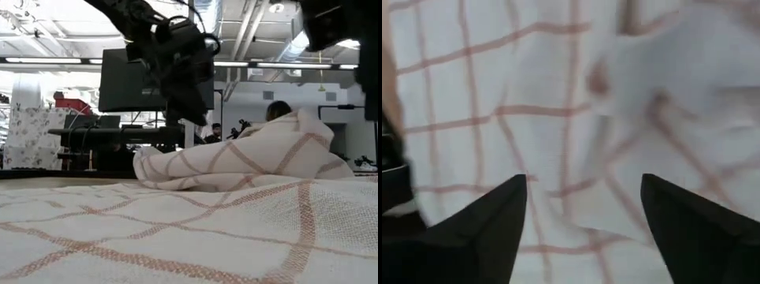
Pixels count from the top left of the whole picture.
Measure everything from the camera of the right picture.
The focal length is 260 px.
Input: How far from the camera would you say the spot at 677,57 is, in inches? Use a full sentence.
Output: Along the camera's viewing axis, the spot at 677,57 is 7.0 inches out.
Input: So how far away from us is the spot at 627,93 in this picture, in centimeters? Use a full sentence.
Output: The distance between the lens and the spot at 627,93 is 19.1 centimeters.
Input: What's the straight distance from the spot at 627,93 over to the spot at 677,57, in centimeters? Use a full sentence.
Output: Between the spot at 627,93 and the spot at 677,57, the distance is 4.1 centimeters.
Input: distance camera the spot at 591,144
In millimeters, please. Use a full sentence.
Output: The spot at 591,144 is at a depth of 204 millimeters.
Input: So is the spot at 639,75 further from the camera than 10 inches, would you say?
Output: No.
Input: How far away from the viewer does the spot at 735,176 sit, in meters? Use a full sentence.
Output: The z-distance from the camera to the spot at 735,176 is 0.173 meters.
